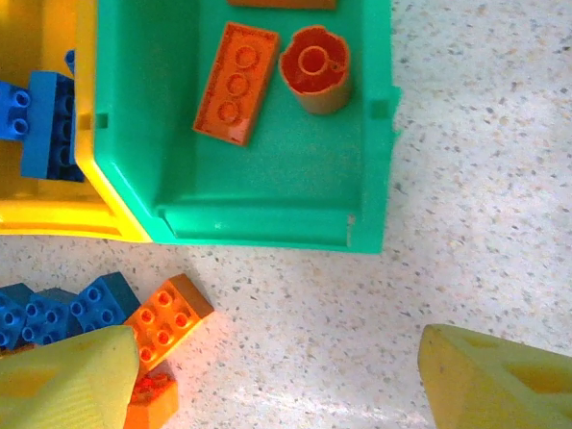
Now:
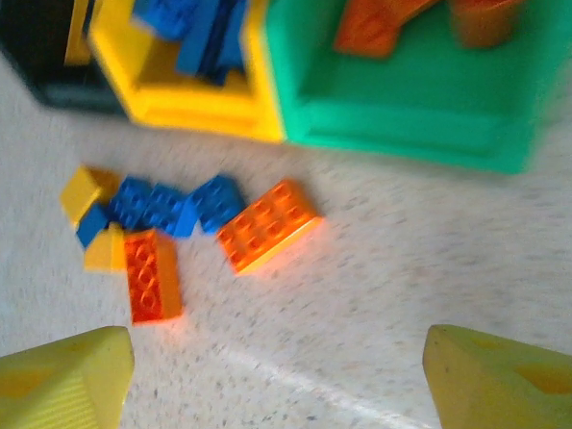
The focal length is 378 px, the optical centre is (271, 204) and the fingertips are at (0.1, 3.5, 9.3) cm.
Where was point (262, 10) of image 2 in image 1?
[89, 137]
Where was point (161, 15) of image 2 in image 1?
out of view
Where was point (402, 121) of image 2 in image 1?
[262, 220]
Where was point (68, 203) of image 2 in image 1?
out of view
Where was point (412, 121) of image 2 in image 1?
[272, 220]
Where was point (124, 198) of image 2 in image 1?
out of view
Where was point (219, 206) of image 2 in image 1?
[104, 313]
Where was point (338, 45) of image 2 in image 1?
[198, 127]
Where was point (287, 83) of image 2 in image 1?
[136, 201]
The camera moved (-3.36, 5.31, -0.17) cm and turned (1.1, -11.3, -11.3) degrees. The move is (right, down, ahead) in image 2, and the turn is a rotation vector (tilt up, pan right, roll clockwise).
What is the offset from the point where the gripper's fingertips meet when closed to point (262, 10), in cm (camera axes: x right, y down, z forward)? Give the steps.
Match in image 1: (89, 137)
Lens distortion: small
Without the rotation = (89, 137) rotated by (-1.1, 11.3, 11.3) degrees = (188, 124)
Parallax in y = 124 − 10 = 114 px
Pixels from centre = 124 − 204 = -80 px
Depth = (focal length × move down − pixels from centre × move ahead) ÷ parallax = (378 × 5.31 − (-80) × (-0.17)) ÷ 114 = (2007.18 − 13.6) ÷ 114 = 1993.58 ÷ 114 = 17.5 cm
Right of the camera = (x − centre x) × depth ÷ focal length = (262 − 271) × 17.5 ÷ 378 = -0.4 cm
Down from the camera = (y − centre y) × depth ÷ focal length = (10 − 204) × 17.5 ÷ 378 = -9.0 cm
Offset = (right, down, depth) − fingertips = (-0.4, -9.0, 17.5) − (0.1, 3.5, 9.3) = (-0.5, -12.5, 8.2) cm
Between the fingers? no
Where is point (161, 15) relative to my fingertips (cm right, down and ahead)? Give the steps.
Match in image 1: out of view, so can't triangulate
Depth by eye ≈ 23.1 cm
Right of the camera ≈ -6.8 cm
Down from the camera ≈ -11.7 cm
Offset = (right, down, depth) − fingertips = (-6.8, -11.7, 23.1) − (0.1, 3.5, 9.3) = (-6.9, -15.2, 13.8) cm
Between the fingers? no
